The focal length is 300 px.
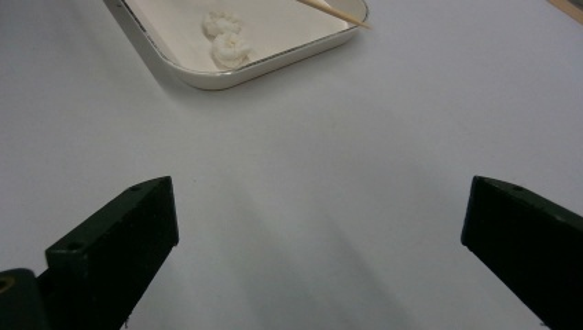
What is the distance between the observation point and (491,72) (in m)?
0.230

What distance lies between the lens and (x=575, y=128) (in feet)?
0.691

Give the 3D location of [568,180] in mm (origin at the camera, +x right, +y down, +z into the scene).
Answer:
(171, 10, 183)

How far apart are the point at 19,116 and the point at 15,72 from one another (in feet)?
0.104

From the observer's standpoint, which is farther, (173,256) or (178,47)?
(178,47)

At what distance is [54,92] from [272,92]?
0.116m

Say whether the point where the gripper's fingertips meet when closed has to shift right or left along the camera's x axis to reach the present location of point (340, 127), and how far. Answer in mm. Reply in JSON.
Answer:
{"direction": "right", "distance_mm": 20}

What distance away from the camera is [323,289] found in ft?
0.415

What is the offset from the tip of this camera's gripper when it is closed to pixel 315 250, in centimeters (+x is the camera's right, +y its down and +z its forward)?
(0.2, 3.2, 2.2)

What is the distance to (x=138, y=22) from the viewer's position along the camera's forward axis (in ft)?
0.540

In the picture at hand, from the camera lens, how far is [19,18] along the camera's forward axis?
179mm

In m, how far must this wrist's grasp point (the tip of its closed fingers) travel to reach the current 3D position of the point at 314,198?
0.037

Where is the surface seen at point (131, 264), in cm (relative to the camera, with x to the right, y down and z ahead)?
(-3.6, 2.3, 6.7)

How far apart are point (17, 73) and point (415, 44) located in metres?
0.258

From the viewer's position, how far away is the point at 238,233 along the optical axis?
13.3 cm

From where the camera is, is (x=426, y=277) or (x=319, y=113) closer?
(x=426, y=277)

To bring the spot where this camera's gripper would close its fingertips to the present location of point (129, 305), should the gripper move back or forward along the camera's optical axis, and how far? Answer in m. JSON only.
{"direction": "back", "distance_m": 0.046}

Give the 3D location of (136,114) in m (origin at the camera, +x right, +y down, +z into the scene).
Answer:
(-0.081, -0.026, 0.157)

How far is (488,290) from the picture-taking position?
0.453ft

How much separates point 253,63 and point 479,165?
0.475 ft

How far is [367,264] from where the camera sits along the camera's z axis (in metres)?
0.135

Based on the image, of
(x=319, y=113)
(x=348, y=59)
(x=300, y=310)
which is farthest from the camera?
(x=348, y=59)

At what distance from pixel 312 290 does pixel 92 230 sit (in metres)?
0.091

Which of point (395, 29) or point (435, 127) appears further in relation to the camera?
point (395, 29)

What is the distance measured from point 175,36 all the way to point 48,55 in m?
0.070

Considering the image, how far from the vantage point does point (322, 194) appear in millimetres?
150

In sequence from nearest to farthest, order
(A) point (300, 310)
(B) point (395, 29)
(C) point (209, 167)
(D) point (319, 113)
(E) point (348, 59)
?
(A) point (300, 310), (C) point (209, 167), (D) point (319, 113), (E) point (348, 59), (B) point (395, 29)
